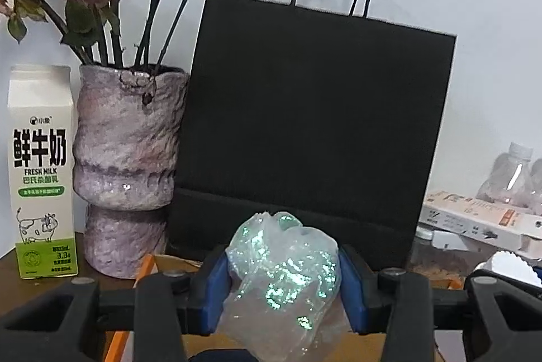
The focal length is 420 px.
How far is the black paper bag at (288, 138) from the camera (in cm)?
41.5
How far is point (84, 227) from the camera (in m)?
0.46
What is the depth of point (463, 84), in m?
0.49
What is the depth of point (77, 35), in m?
0.39
